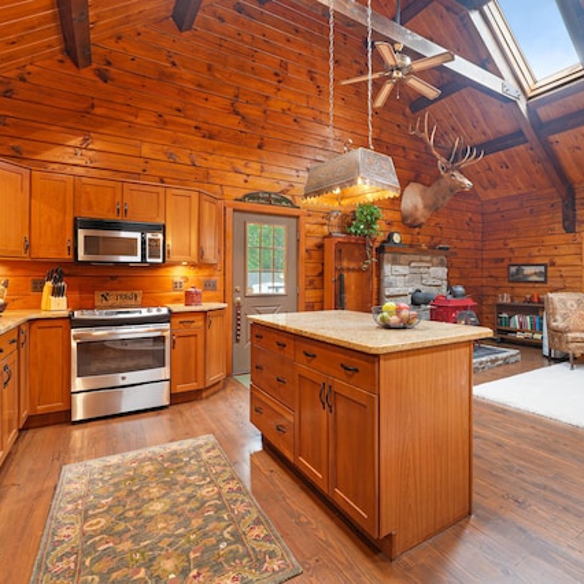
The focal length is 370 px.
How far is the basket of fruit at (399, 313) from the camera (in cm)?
210.4
